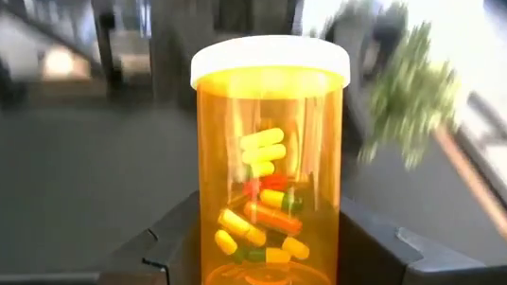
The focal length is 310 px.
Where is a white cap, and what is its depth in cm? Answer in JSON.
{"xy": [274, 50], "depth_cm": 7.5}
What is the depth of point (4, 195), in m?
0.413
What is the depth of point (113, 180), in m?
0.428
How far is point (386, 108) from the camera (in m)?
0.302
